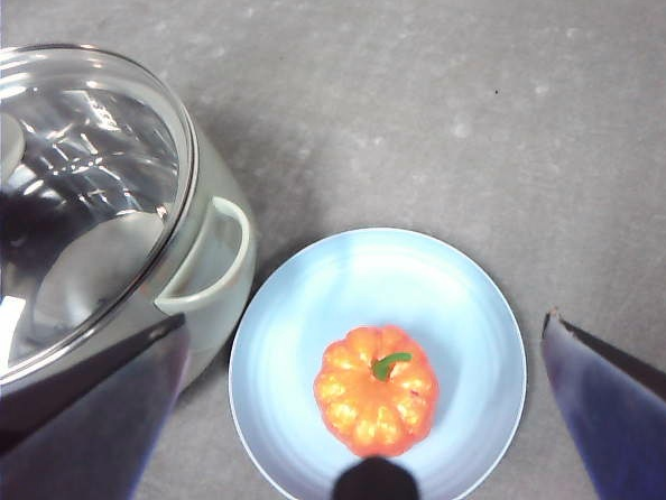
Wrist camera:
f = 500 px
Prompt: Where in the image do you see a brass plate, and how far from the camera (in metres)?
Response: I can't tell, because I don't see any brass plate.

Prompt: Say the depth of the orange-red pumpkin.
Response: The orange-red pumpkin sits about 0.30 metres away.

